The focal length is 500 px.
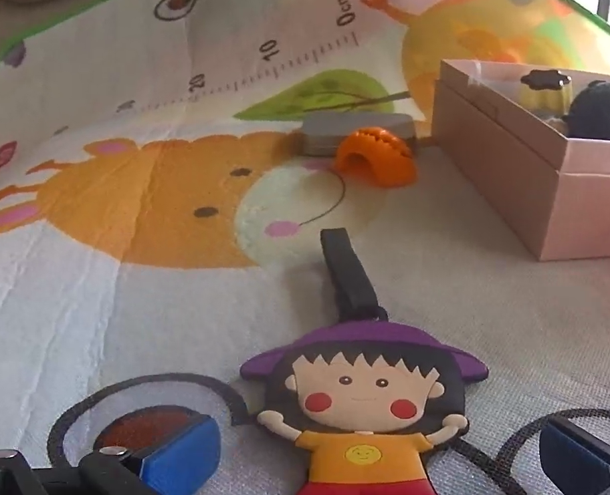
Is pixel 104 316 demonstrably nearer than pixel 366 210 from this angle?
Yes

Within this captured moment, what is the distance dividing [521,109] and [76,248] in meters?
0.255

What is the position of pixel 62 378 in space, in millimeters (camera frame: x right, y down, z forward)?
(-100, 50, 182)

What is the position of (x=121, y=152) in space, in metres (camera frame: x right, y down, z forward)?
(-0.150, -0.079, 0.385)

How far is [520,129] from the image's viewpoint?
247 mm

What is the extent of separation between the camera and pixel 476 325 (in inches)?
7.89

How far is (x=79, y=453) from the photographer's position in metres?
0.152

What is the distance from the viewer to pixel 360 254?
0.820 feet

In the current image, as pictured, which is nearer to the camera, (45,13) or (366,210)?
(366,210)

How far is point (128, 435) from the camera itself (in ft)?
0.525

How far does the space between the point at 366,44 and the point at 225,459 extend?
1.608ft

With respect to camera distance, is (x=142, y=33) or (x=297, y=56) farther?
(x=142, y=33)

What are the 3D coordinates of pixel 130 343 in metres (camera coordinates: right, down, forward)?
(-0.075, 0.039, 0.201)

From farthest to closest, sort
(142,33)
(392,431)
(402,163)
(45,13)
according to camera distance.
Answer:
(45,13)
(142,33)
(402,163)
(392,431)

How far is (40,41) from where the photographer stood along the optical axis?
2.243 feet

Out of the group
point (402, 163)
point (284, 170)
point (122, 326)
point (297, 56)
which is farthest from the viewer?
point (297, 56)

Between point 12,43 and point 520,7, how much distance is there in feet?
2.521

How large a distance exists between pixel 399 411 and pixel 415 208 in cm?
16.0

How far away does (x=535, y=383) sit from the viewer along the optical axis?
0.558ft

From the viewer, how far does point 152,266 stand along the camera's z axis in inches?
9.87

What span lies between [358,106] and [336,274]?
32.5cm

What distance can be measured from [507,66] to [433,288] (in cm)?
24.5

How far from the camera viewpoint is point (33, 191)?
1.079ft
